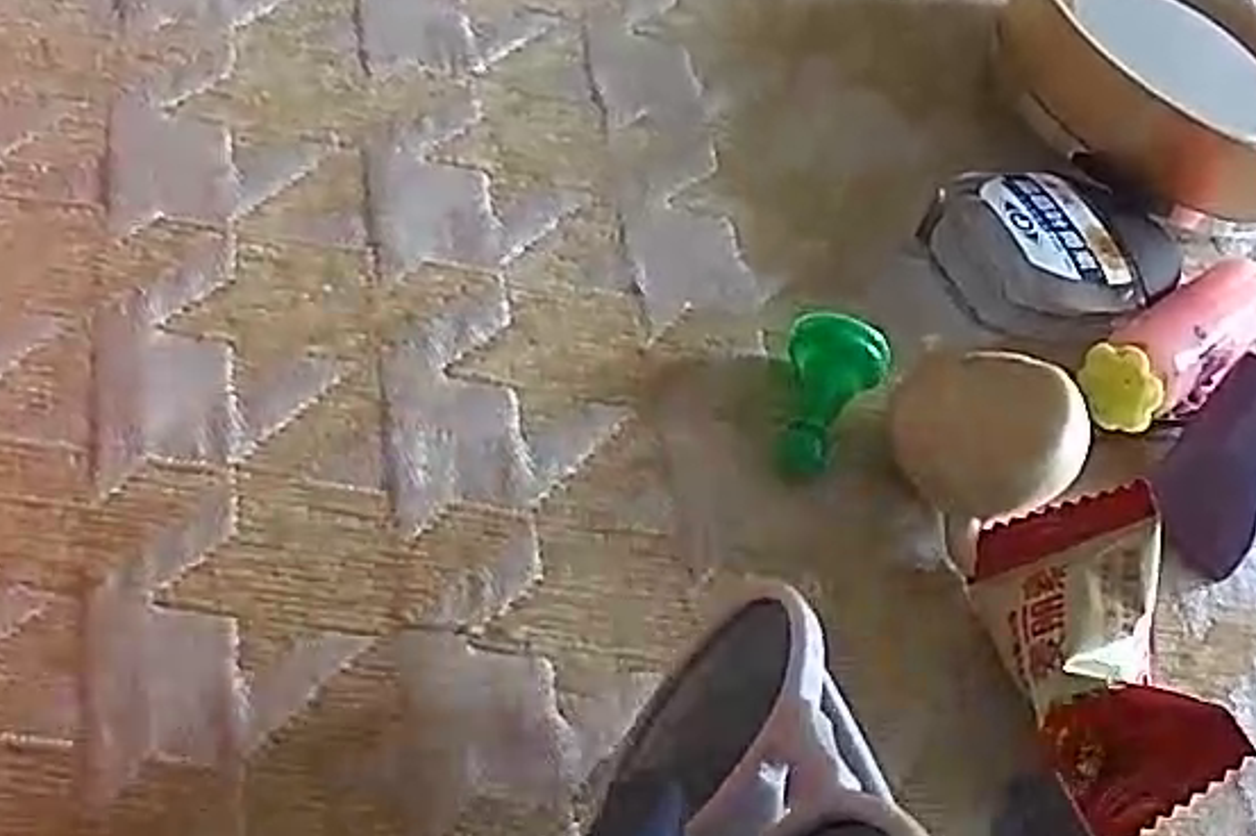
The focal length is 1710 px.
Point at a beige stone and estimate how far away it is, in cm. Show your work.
Pixel: (993, 428)
Endpoints: (889, 437), (1091, 437)
Size in pixels = 1091 - 889 = 202 px
True size ≈ 3.1 cm
Distance from the camera = focal length · true size / size in pixels = 1710 · 3.1 / 202 = 26.2 cm
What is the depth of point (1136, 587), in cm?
24.6
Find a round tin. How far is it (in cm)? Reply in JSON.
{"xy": [1175, 76], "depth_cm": 33.7}
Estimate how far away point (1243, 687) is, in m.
0.28
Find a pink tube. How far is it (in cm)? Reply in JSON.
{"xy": [1220, 314], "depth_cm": 29.6}
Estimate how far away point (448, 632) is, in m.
0.23
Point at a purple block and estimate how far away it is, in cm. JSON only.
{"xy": [1243, 462], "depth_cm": 28.6}
